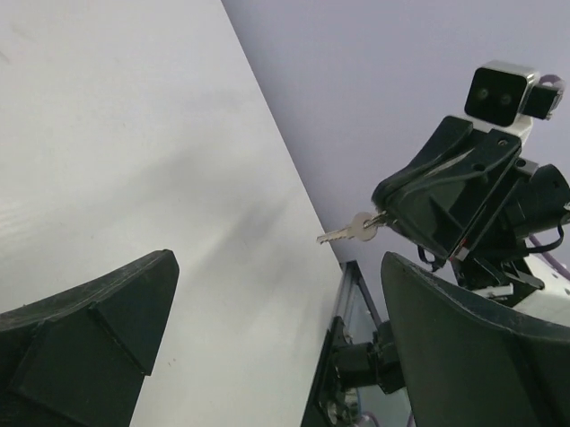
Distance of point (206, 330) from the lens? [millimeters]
320
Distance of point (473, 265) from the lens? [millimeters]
345
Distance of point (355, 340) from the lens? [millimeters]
662
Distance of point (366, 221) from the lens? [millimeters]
212
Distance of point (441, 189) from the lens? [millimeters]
216
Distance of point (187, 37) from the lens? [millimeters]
469
